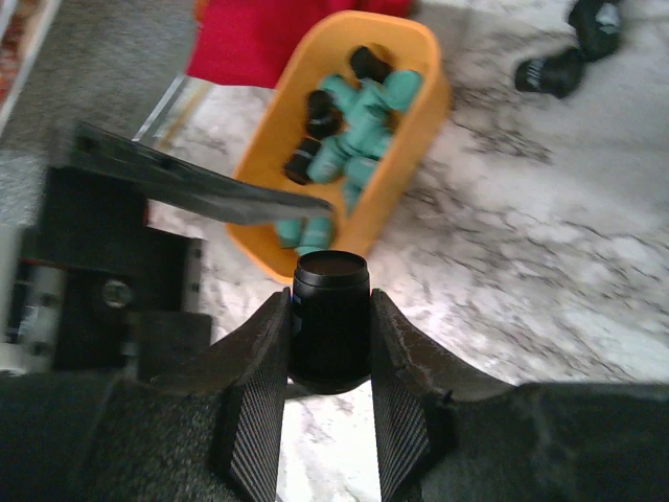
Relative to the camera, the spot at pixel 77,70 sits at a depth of 60.0 cm.
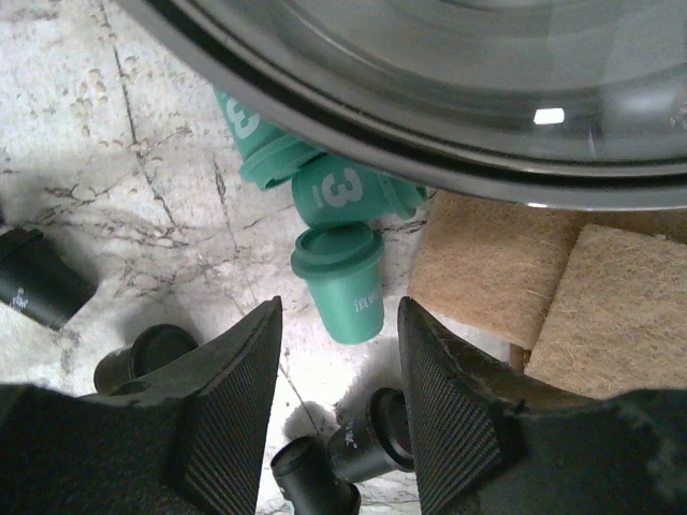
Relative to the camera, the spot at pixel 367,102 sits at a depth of 9.3 cm.
